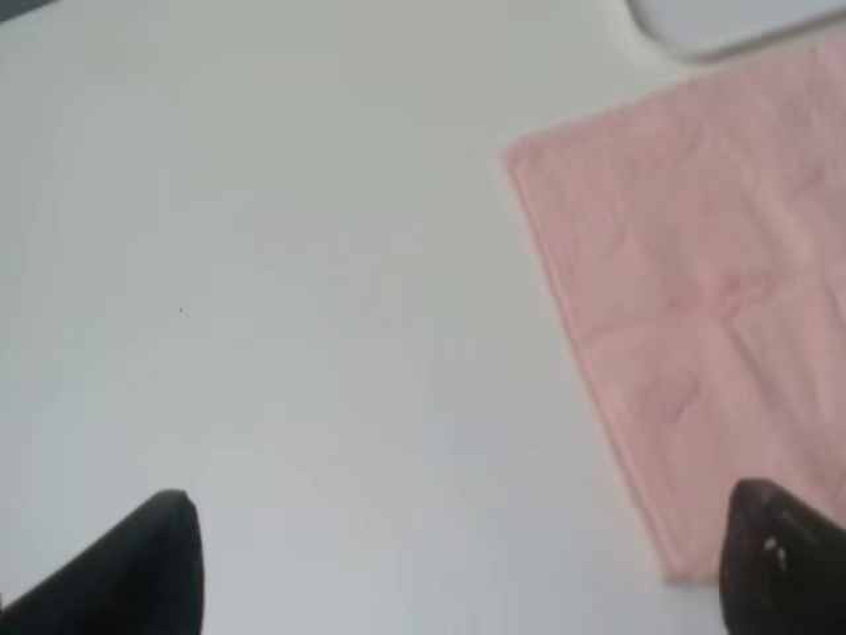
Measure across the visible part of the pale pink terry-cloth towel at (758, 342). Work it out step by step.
Physical size ≈ 19.5 cm
Edges: (673, 90), (813, 503)
Size in pixels = sqrt((813 - 673)^2 + (503 - 90)^2) = 436 px
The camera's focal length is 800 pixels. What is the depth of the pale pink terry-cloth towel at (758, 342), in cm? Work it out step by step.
Distance from the camera = focal length * physical size / size in pixels = 800 * 19.5 / 436 = 35.8 cm
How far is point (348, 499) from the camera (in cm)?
34.5
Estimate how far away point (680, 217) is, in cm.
36.1
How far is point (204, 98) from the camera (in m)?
0.448
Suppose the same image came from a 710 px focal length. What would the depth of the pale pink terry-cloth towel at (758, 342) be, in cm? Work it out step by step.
Distance from the camera = focal length * physical size / size in pixels = 710 * 19.5 / 436 = 31.8 cm
